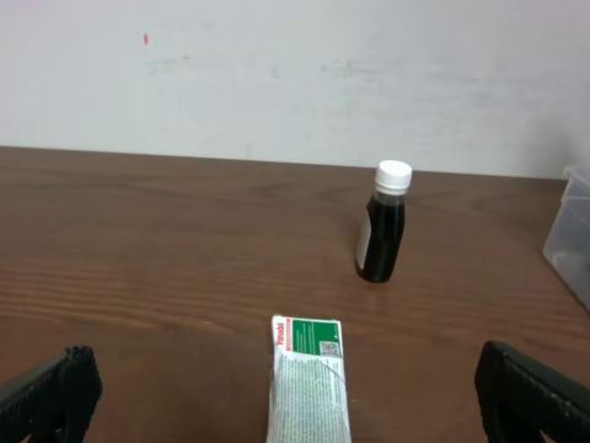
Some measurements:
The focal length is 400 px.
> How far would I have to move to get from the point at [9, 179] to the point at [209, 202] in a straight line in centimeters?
28
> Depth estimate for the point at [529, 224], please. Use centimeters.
51
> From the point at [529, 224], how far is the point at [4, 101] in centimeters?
76
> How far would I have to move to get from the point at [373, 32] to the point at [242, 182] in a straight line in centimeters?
26
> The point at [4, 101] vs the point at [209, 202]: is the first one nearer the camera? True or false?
false
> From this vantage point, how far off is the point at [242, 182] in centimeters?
55
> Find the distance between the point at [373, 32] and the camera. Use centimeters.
53
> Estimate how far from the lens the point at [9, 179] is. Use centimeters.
52
